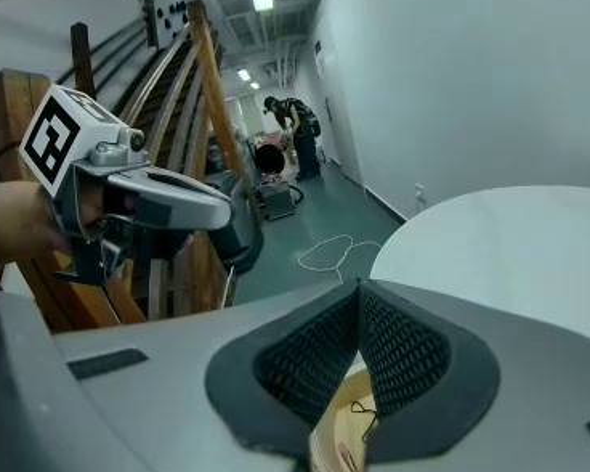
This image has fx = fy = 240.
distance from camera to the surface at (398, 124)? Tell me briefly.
The distance from the camera to the surface at (398, 124) is 127.7 cm.
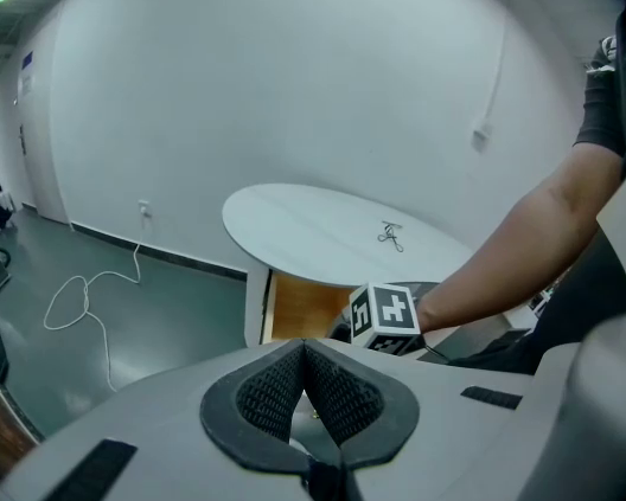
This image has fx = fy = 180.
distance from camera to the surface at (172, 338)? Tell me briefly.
The distance from the camera to the surface at (172, 338) is 73.6 cm.
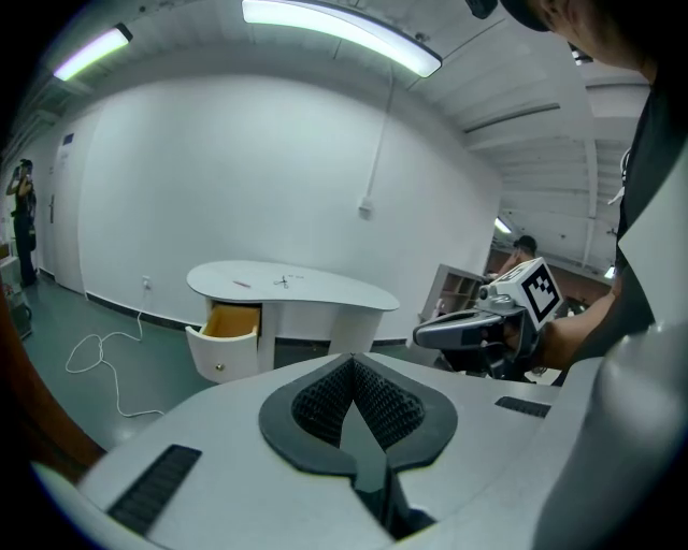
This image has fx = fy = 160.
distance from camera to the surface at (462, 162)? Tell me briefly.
The distance from the camera to the surface at (462, 162) is 132.4 cm.
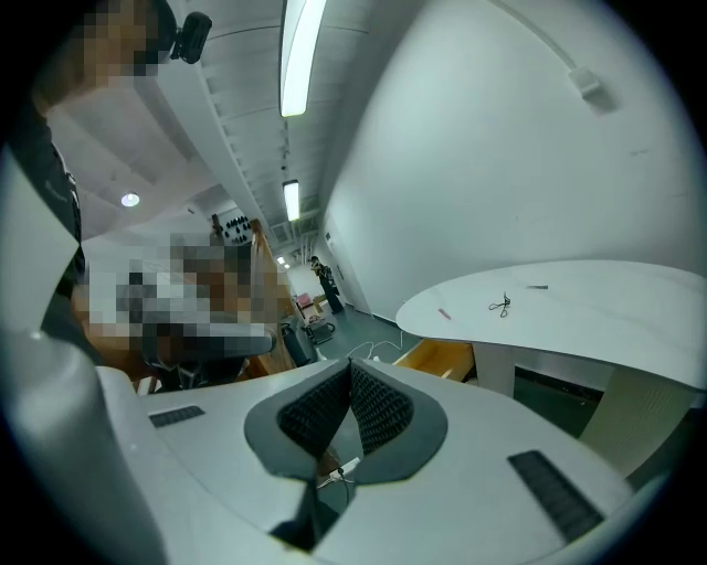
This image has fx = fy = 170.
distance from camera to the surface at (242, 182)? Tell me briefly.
The distance from the camera to the surface at (242, 182) is 149.1 cm.
